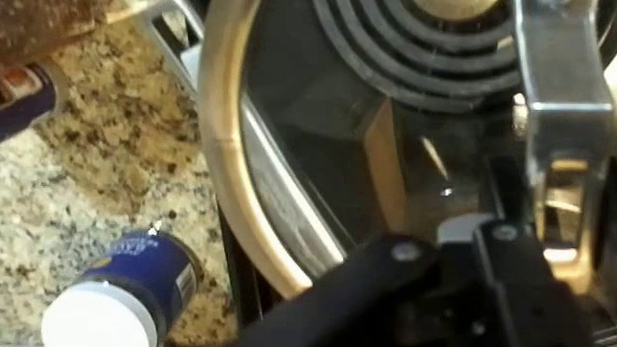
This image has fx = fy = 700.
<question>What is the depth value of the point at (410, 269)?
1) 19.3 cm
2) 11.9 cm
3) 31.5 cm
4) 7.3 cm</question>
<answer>2)</answer>
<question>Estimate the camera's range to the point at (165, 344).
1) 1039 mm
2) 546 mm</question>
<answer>2)</answer>
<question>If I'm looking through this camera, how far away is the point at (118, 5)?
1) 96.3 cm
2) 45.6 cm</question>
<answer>2)</answer>
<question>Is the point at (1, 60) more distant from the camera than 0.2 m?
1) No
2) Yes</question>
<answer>2)</answer>
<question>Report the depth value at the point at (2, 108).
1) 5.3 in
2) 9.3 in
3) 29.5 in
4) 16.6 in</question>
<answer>4)</answer>
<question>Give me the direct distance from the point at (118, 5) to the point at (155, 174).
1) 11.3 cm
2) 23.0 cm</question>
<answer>1)</answer>
